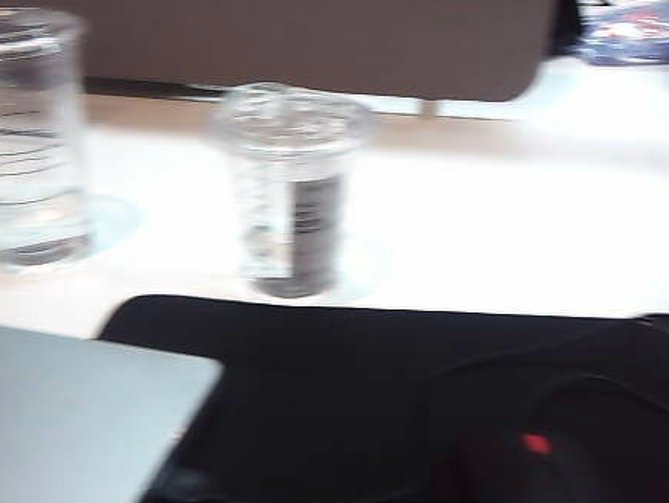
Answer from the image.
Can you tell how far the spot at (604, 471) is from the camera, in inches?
approx. 11.6 inches
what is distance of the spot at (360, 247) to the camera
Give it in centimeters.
approx. 47.7 centimeters
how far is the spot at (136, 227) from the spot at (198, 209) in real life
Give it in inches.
approx. 2.0 inches
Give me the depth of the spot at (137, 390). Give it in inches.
approx. 12.0 inches
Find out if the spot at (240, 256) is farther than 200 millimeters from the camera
yes
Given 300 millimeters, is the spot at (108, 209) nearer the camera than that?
no
